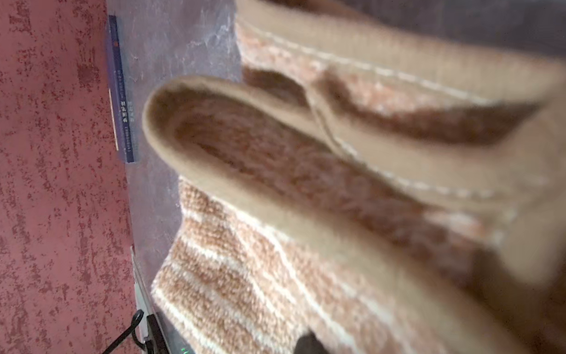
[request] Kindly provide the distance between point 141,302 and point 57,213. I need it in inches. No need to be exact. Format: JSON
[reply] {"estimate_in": 8}
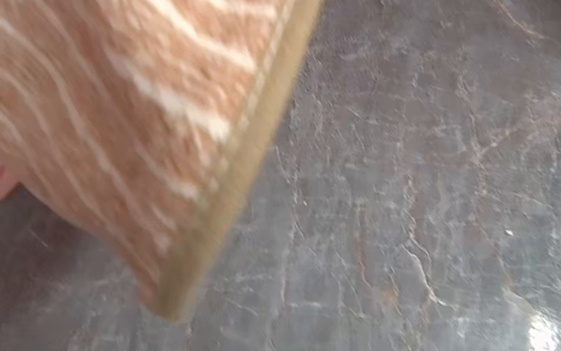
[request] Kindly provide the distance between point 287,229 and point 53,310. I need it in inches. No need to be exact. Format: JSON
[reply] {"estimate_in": 7}
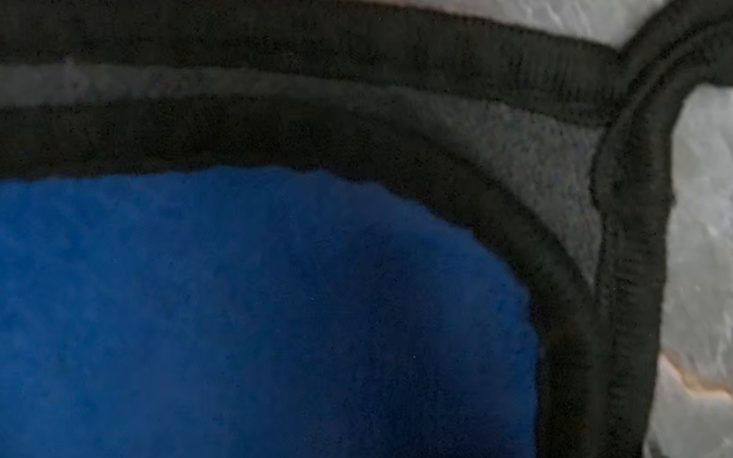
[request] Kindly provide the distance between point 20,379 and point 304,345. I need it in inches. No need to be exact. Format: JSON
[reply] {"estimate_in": 2}
